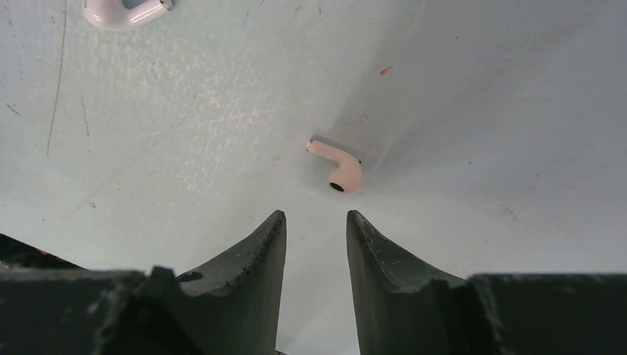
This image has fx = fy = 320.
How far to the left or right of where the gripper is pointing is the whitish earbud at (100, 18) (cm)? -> left: 8.1
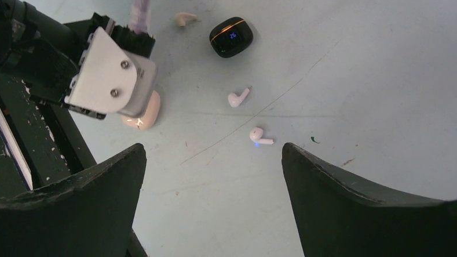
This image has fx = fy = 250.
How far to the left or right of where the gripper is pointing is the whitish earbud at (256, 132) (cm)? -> right: 5.4
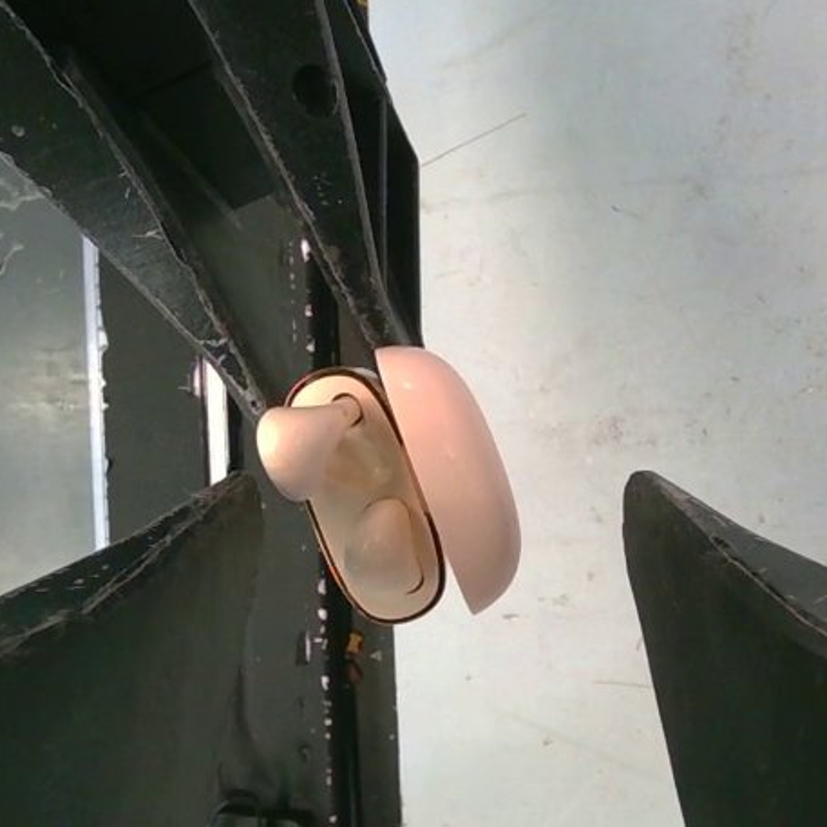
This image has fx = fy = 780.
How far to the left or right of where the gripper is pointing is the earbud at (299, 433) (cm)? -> left: 2.5
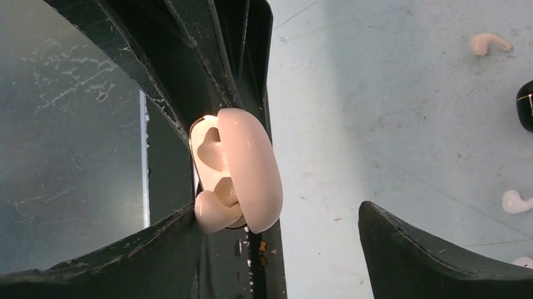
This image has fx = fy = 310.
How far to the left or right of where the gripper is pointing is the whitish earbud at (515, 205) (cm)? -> right: 18.1
